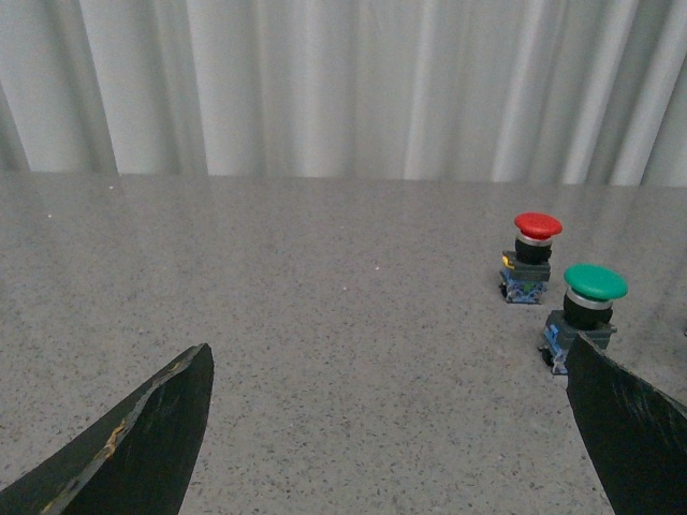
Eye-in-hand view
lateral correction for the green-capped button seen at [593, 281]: Right.
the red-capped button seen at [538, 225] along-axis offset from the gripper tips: 24 centimeters.
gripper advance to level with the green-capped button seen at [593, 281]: 16 centimeters.
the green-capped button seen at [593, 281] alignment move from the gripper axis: 16 centimeters to the right, then 8 centimeters down.
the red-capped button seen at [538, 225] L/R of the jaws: Right.
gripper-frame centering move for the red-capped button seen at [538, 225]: 15 centimeters to the right, then 8 centimeters down.
